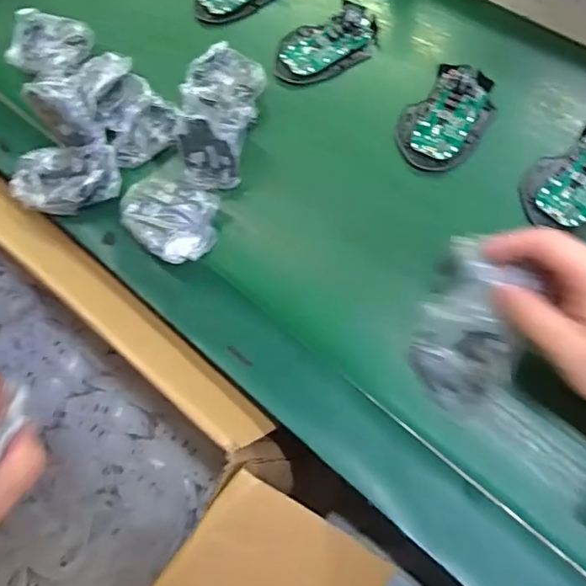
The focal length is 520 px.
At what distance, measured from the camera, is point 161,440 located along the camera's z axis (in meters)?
0.673

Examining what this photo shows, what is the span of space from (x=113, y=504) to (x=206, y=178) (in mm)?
414

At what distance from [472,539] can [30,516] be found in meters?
0.502

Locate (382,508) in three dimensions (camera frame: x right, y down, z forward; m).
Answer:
(0.066, 0.147, 0.395)

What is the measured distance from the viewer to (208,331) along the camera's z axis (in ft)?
1.474

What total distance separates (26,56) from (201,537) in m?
0.477

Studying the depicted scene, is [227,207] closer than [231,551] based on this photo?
No

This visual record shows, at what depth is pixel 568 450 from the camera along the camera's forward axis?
0.373 m

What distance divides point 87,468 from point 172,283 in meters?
0.337

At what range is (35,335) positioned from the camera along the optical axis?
722 mm

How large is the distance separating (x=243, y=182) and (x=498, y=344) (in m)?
0.266

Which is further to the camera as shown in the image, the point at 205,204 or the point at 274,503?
the point at 205,204

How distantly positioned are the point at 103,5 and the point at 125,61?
0.147 meters

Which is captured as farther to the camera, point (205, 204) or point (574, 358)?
point (205, 204)

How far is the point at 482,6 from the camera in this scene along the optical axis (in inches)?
19.77

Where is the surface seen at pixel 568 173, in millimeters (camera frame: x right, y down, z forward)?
(238, -103, 416)

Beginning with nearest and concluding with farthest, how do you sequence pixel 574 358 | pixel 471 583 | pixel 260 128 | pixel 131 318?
pixel 574 358
pixel 471 583
pixel 131 318
pixel 260 128

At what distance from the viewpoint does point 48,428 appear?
2.393ft

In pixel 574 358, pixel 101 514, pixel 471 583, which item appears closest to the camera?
pixel 574 358

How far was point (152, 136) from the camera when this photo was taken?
50.0cm

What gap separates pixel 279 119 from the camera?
501 millimetres

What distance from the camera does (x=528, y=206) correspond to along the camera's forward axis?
16.42 inches

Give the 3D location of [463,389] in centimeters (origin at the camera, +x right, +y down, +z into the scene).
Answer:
(12.2, 6.5, 37.7)
